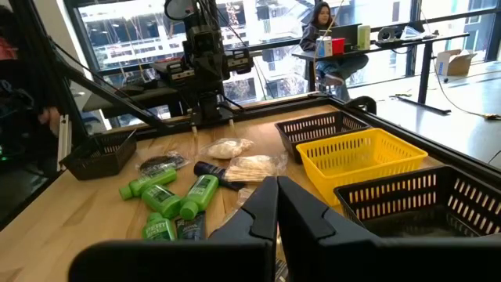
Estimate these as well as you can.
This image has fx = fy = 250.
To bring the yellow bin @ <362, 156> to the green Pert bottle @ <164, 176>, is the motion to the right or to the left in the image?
left
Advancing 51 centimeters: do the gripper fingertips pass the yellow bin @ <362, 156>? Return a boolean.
true
